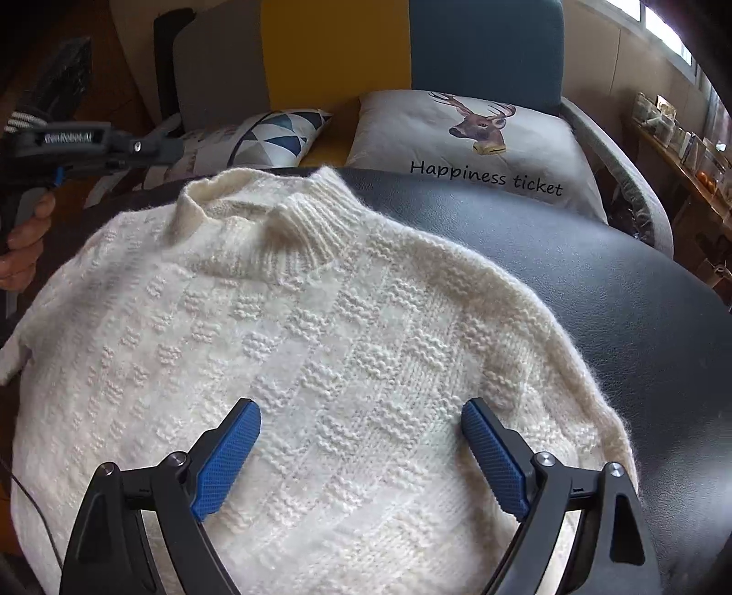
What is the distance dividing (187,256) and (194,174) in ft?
1.578

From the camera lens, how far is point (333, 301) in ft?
0.454

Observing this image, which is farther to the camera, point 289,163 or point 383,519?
point 289,163

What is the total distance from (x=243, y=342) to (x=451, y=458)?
11.0 cm

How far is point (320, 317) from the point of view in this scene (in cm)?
13.5

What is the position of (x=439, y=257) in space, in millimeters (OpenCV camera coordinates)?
(41, -32, 139)

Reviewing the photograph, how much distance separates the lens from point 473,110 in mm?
391

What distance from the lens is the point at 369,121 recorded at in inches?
17.65

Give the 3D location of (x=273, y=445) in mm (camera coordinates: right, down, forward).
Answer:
(-36, 52, 106)

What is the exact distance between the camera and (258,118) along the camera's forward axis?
51.7cm

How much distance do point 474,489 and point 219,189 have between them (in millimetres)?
252

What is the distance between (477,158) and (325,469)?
1.609ft

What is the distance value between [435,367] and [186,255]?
17.0cm

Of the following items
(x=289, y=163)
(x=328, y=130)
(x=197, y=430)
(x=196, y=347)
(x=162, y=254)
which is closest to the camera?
(x=197, y=430)

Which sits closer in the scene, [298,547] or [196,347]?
[298,547]

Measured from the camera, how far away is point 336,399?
11.5 cm

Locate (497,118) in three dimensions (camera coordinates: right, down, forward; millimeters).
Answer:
(257, -375, 379)

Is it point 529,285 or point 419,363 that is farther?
point 529,285

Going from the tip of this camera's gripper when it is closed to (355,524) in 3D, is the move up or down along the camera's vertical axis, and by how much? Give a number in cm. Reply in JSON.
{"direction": "down", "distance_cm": 4.1}

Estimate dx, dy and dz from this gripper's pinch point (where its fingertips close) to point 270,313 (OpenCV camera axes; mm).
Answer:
(-46, -40, 9)

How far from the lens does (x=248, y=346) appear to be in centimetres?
13.1

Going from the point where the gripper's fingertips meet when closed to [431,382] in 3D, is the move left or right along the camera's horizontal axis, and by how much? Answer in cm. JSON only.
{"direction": "right", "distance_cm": 2.9}

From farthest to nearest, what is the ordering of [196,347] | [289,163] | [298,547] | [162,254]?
[289,163]
[162,254]
[196,347]
[298,547]

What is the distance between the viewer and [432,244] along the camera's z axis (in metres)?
0.141

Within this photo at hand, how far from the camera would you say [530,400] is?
0.342ft

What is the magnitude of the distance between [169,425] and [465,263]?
0.554ft

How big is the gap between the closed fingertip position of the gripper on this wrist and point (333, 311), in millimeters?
43
